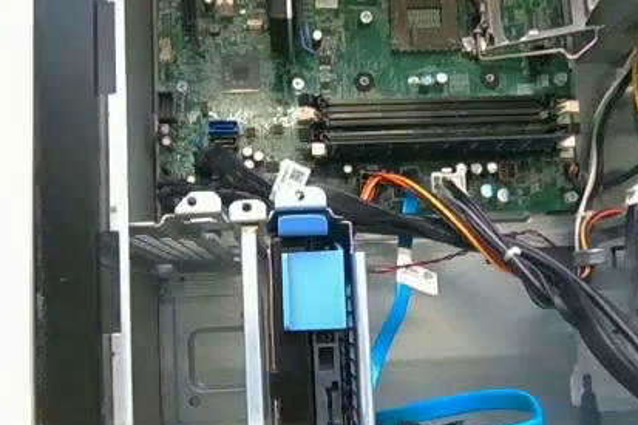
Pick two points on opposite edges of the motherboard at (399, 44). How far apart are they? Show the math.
Actual span ~ 24.3 cm
Edges: (158, 44), (581, 44)
Span in the image = 581 - 158 = 423 px
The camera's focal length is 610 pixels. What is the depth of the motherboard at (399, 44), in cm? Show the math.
Depth = focal length * actual span / span in the image = 610 * 24.3 / 423 = 35.0 cm
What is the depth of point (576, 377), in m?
0.308
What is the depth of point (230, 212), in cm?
20.5
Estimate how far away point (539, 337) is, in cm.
36.9
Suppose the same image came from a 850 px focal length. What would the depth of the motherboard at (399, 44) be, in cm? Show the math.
Depth = focal length * actual span / span in the image = 850 * 24.3 / 423 = 48.8 cm
